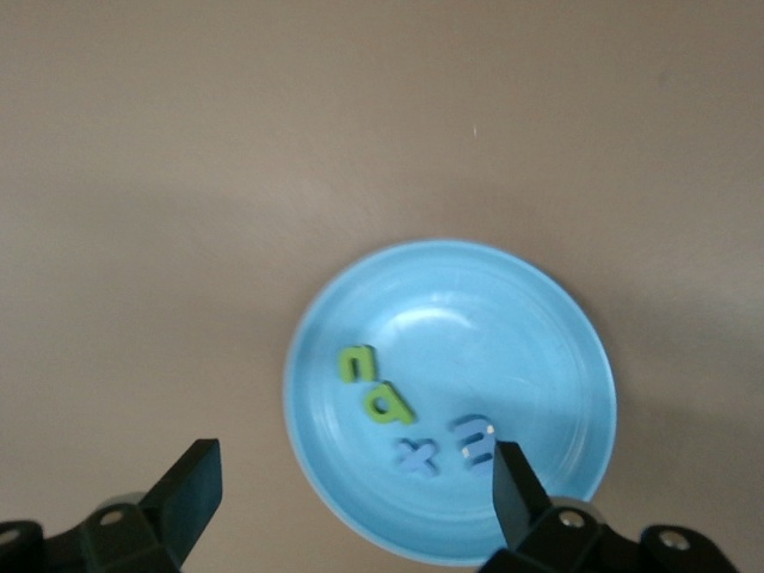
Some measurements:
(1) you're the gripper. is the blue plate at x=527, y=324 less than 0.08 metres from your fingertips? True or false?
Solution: False.
